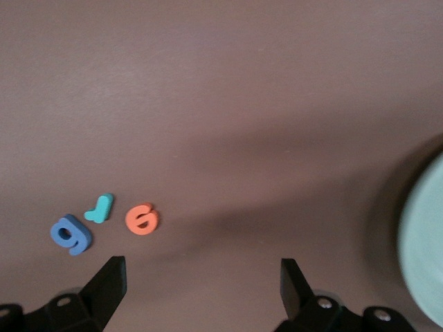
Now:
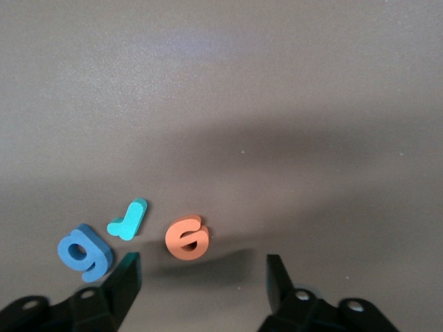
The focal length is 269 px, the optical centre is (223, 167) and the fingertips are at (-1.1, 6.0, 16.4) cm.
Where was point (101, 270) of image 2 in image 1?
[82, 246]
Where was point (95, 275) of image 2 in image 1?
[78, 250]
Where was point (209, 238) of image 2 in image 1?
[157, 219]
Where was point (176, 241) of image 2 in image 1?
[133, 221]
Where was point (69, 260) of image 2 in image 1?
[59, 240]
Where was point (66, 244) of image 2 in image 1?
[56, 228]
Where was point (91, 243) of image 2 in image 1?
[74, 226]
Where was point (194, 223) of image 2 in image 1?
[145, 208]
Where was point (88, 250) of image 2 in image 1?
[72, 232]
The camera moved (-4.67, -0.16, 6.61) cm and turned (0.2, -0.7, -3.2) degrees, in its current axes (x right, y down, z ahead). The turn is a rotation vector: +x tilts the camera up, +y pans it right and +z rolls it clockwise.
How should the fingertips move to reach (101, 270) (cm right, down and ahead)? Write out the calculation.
Match in image 1: (82, 246)
Lens distortion: small
Without the rotation = (82, 246) rotated by (-0.2, 0.7, 3.2) degrees = (82, 239)
Parallax in y = 239 − 270 = -31 px
Pixels from centre = 239 − 167 = 72 px
Depth = (focal length × move down − pixels from centre × move ahead) ÷ parallax = (269 × (-0.16) − 72 × 6.61) ÷ (-31) = (-43.04 − 475.92) ÷ (-31) = -518.96 ÷ (-31) = 16.7 cm
Right of the camera ≈ -7.7 cm
Down from the camera ≈ 6.5 cm
Offset = (right, down, depth) − fingertips = (-7.7, 6.5, 16.7) − (-1.1, 6.0, 16.4) = (-6.6, 0.5, 0.3) cm
Between the fingers? no
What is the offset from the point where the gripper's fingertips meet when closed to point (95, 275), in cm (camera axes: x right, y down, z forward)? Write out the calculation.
Match in image 1: (78, 250)
Lens distortion: small
Without the rotation = (78, 250) rotated by (-0.2, 0.7, 3.2) degrees = (78, 242)
Parallax in y = 242 − 275 = -33 px
Pixels from centre = 242 − 167 = 75 px
Depth = (focal length × move down − pixels from centre × move ahead) ÷ parallax = (269 × (-0.16) − 75 × 6.61) ÷ (-33) = (-43.04 − 495.75) ÷ (-33) = -538.79 ÷ (-33) = 16.3 cm
Right of the camera ≈ -7.8 cm
Down from the camera ≈ 6.7 cm
Offset = (right, down, depth) − fingertips = (-7.8, 6.7, 16.3) − (-1.1, 6.0, 16.4) = (-6.7, 0.7, -0.1) cm
Between the fingers? no
